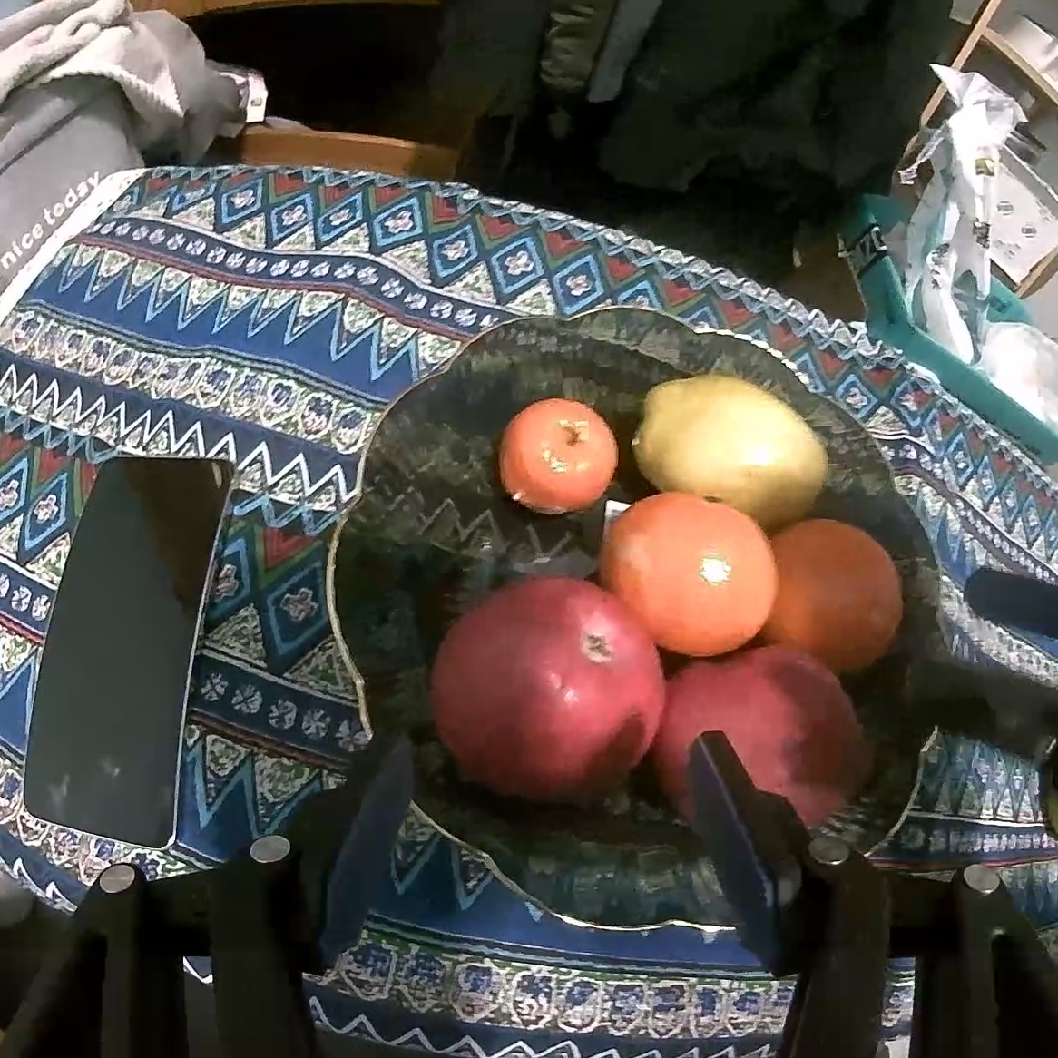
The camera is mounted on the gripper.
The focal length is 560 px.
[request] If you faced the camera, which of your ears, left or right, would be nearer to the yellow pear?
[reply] Left.
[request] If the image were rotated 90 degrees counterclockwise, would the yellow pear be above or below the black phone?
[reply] Above.
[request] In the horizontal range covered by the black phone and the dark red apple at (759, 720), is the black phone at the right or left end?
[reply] Left.
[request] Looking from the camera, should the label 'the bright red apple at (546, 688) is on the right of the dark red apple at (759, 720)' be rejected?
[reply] Yes.
